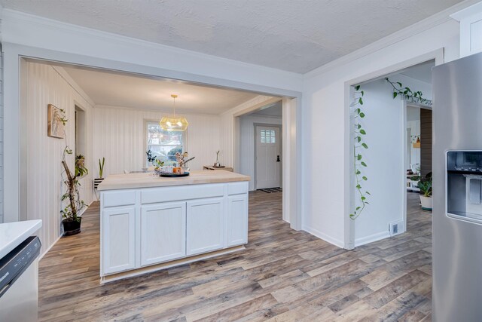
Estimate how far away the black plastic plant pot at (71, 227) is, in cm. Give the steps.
Edges: (62, 223), (81, 223)
Actual size: about 28.6 cm
Apparent size = 81 - 62 = 19 px
Focal length: about 210 px
Distance from the camera = focal length * actual size / apparent size = 210 * 28.6 / 19 = 316.1 cm
